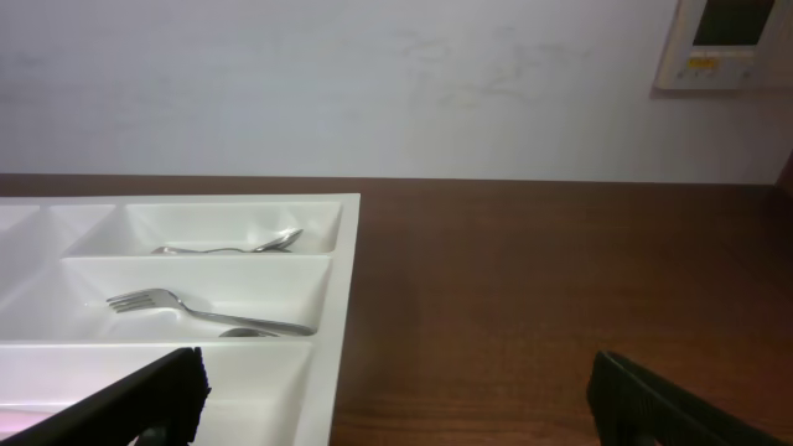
Fingertips to the fork: how far?
a. 20.5 cm
b. 56.9 cm
c. 12.3 cm
d. 34.1 cm
Answer: d. 34.1 cm
In 3D, how far are the fingertips from the spoon at (x=285, y=240)?
a. 37.7 cm
b. 17.9 cm
c. 79.1 cm
Answer: a. 37.7 cm
Tell me the gap between the fingertips and the metal utensil handle at (x=252, y=322).
a. 27.8 cm
b. 237.4 cm
c. 116.1 cm
d. 56.8 cm
Answer: a. 27.8 cm
